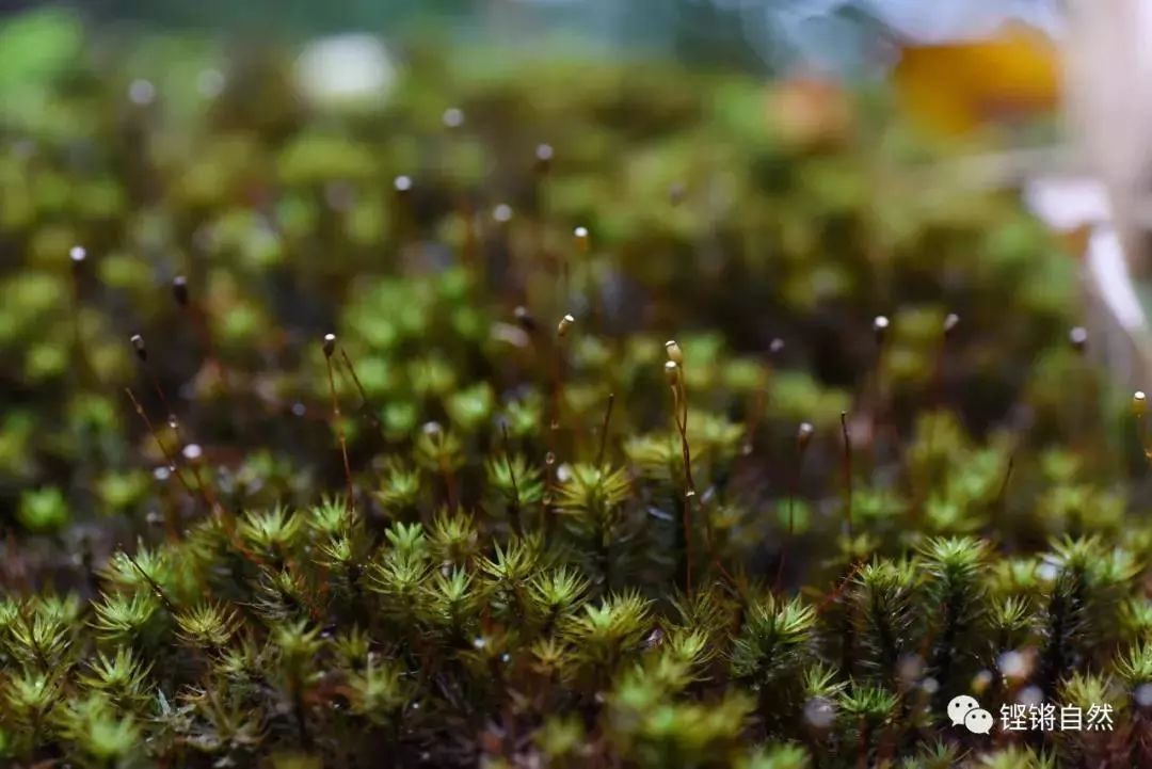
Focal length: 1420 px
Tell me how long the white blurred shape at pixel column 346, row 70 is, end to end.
Maybe 0.9 inches.

